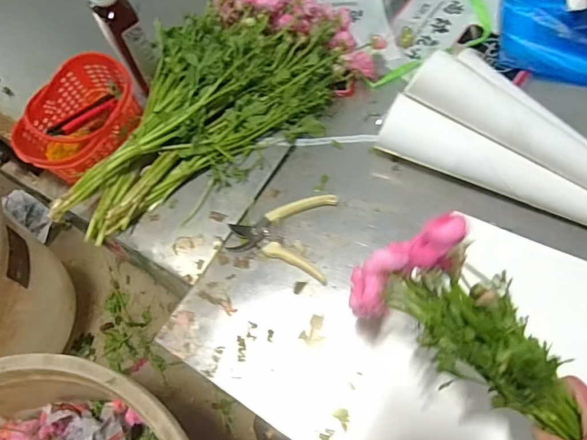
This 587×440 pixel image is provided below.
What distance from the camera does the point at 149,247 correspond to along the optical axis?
0.66 m

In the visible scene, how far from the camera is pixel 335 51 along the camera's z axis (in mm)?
742

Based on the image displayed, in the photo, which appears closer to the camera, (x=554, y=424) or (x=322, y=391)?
(x=554, y=424)

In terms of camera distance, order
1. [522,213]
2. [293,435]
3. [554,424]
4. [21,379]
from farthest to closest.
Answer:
[21,379] → [522,213] → [293,435] → [554,424]

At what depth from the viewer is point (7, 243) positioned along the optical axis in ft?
3.36

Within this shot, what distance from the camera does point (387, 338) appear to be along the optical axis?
0.56m

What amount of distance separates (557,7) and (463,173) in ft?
1.36

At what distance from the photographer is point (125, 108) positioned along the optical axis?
675mm

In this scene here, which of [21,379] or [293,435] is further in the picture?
[21,379]

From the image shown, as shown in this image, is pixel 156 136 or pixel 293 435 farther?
pixel 156 136

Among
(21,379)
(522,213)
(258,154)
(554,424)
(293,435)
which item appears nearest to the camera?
(554,424)

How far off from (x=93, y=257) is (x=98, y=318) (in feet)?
0.71

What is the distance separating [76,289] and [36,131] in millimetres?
926

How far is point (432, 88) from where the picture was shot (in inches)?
24.07

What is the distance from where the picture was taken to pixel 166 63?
0.73 metres

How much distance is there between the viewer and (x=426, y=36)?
2.672 feet

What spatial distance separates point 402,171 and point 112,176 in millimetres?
437

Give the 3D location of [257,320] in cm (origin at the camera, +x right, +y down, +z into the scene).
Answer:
(-5.0, 14.0, 60.0)

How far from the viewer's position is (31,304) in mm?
1135

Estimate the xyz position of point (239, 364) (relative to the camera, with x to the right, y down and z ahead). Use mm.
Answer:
(-73, 195, 581)

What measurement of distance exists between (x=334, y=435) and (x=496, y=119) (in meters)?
0.46

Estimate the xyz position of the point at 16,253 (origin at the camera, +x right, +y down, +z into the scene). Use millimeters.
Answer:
(-677, 82, 1065)

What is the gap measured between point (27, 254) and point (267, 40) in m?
0.85
